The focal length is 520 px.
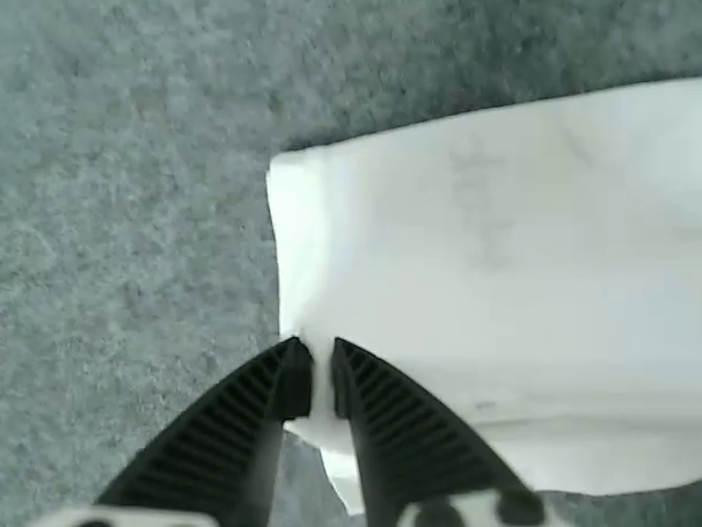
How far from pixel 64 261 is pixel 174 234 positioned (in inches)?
1.96

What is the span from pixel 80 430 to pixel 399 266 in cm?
15.7

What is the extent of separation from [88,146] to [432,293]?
0.492ft

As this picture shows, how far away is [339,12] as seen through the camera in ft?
0.646

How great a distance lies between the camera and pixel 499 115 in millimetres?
185

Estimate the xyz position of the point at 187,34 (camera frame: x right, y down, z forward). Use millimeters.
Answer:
(-64, -89, 204)

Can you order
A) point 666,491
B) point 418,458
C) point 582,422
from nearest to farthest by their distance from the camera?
point 418,458 < point 582,422 < point 666,491

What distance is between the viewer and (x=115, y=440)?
0.225 m

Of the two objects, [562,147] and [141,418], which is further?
[141,418]

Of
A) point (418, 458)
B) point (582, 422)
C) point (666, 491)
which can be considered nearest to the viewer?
point (418, 458)

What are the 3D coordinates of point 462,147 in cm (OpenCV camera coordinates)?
(3.9, -4.0, 18.3)

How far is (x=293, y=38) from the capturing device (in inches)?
7.86

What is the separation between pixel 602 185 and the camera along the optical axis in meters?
0.178

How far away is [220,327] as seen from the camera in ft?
0.703

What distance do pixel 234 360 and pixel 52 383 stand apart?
82 mm

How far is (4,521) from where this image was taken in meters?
0.236

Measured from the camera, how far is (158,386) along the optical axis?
221mm

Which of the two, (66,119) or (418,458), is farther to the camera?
(66,119)

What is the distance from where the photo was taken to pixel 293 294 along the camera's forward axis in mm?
195

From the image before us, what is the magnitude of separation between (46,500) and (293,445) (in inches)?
4.62

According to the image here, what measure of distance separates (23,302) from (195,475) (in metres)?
0.180

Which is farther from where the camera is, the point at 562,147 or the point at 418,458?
the point at 562,147

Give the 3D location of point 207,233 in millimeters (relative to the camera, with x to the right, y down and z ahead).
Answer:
(-58, -12, 211)
